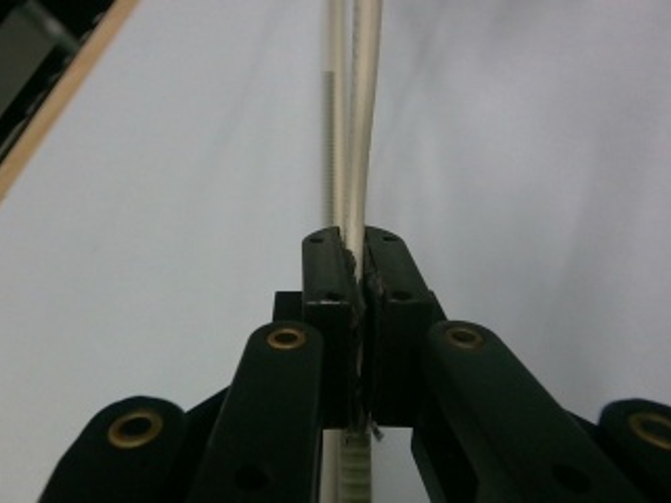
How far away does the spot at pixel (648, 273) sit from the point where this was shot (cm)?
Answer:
Roughly 15 centimeters.
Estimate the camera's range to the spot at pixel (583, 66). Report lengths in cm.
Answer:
20 centimeters, roughly.
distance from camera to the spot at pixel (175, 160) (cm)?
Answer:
Maybe 28 centimeters.
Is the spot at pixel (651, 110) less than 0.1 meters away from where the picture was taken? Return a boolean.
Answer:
false
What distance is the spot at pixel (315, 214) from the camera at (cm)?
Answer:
The spot at pixel (315, 214) sits about 21 centimeters away.
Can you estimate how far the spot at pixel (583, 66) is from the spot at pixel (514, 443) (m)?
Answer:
I'd say 0.19 meters.
